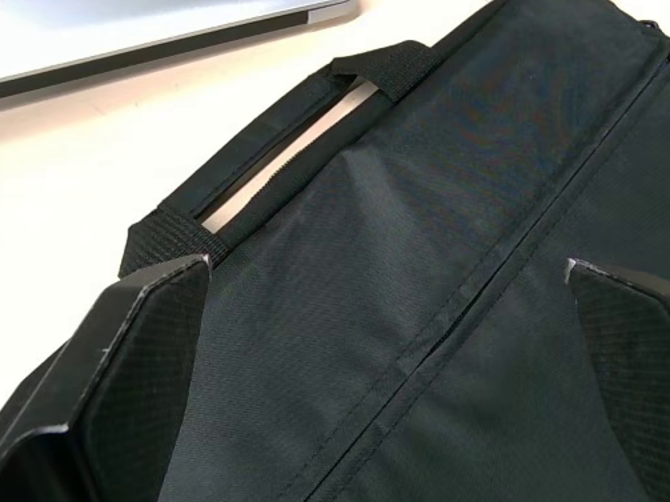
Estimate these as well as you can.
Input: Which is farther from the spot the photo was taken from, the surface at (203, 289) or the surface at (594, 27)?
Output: The surface at (594, 27).
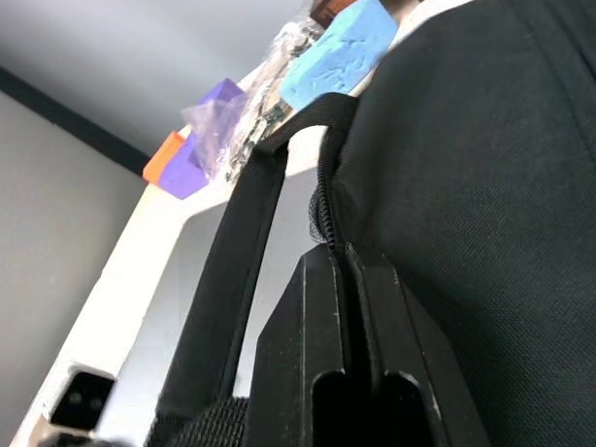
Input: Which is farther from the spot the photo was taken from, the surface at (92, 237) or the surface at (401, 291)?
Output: The surface at (92, 237).
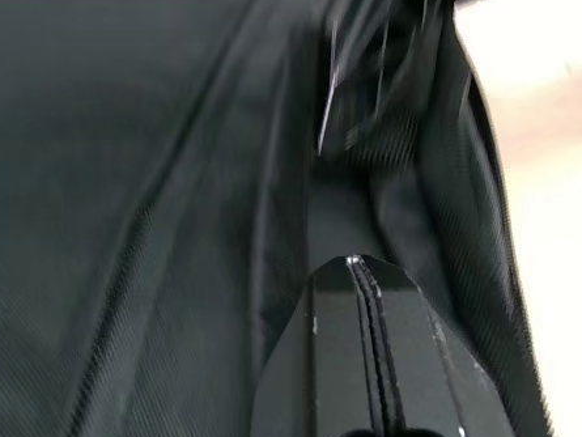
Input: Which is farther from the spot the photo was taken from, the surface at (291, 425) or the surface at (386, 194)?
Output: The surface at (386, 194).
